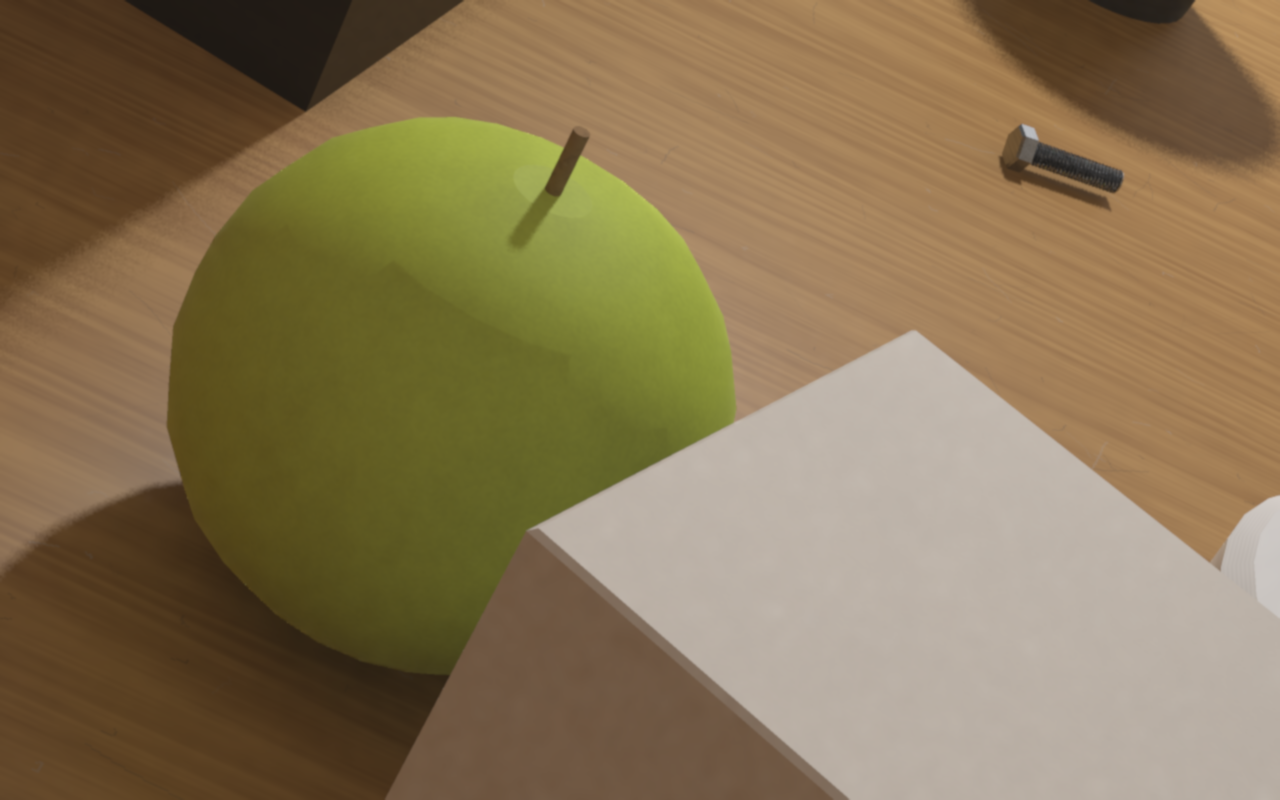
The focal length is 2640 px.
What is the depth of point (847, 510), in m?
0.32
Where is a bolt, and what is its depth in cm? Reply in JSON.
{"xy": [1057, 161], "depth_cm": 61.3}
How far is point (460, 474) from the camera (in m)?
0.34
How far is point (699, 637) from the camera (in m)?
0.29
